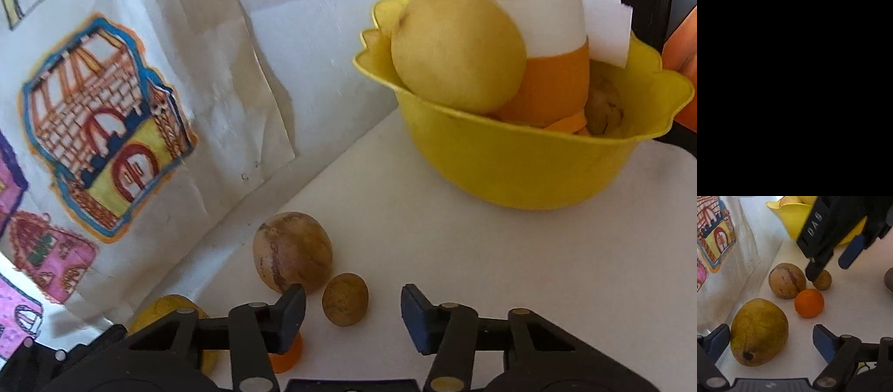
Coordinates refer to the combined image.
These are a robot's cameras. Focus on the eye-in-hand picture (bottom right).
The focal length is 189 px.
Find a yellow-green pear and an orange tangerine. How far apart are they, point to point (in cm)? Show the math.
Yellow-green pear: pixel (759, 332), depth ≈ 14.8 cm
Orange tangerine: pixel (809, 303), depth ≈ 20.0 cm
Difference in the image plane ≈ 5.4 cm
Depth difference = 20.0 − 14.8 = 5.2 cm
Straight-line distance = √(difference in the image plane² + depth difference²) = √(5.4² + 5.2²) = 7.5 cm
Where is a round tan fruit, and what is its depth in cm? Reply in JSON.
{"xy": [787, 281], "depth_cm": 23.5}
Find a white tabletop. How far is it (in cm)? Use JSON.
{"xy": [858, 309], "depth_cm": 19.4}
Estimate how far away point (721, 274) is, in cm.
19.6
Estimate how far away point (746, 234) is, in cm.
27.1
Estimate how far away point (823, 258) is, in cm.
17.5
